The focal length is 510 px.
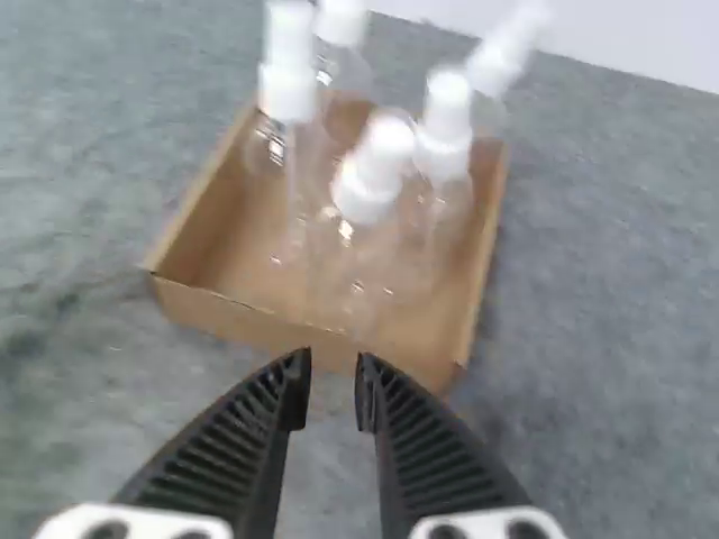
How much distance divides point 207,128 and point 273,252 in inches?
6.15

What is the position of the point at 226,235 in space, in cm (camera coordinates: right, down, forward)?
(-9.8, -2.4, 34.8)

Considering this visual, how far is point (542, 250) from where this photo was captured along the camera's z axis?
1.235 feet

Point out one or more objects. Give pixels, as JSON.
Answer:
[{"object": "bottles", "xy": [378, 180]}]

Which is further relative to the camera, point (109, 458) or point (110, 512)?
point (109, 458)

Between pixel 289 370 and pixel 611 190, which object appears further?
pixel 611 190

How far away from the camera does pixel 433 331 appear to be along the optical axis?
338mm

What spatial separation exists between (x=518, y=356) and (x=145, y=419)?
22.9 centimetres

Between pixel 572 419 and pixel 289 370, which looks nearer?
pixel 289 370

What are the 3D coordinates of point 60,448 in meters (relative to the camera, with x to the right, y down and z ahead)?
(-0.168, 0.097, 0.276)

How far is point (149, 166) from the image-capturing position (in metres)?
0.408

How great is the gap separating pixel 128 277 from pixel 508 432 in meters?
0.262

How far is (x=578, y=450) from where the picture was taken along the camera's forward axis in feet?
0.986

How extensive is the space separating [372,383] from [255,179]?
0.279 meters

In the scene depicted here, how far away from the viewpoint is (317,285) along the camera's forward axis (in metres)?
0.347

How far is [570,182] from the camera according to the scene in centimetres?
41.7

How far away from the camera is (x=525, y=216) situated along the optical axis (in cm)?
39.4

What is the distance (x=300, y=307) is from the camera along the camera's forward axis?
339 mm
